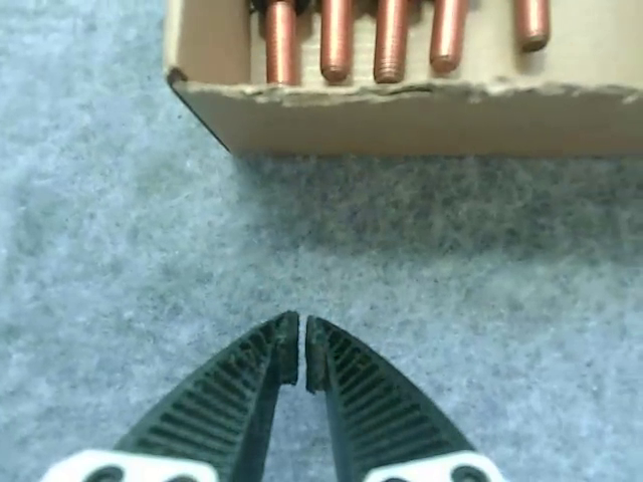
Estimate the true distance between the surface at (20,365) and the surface at (31,303). In centimeters, please. Answer: about 1.9 centimeters
What's the distance from my viewpoint to the surface at (72,146) (centimeters)? Answer: about 15.0 centimeters
how far the surface at (505,293) from the surface at (72,146)
In centimeters, please. Answer: about 14.6 centimeters
For this image, determine the depth of the surface at (505,293). In centimeters, please. Answer: about 13.7 centimeters
how far away is the surface at (525,128) from the camera in this shot
In centimeters, please. Answer: about 11.5 centimeters
Work out how far the surface at (20,365) is from the camera's viewpoint. In centimeters, please. Answer: about 14.1 centimeters
Tell me the distance from the viewpoint to the surface at (31,303). In centimeters, please. Answer: about 14.3 centimeters
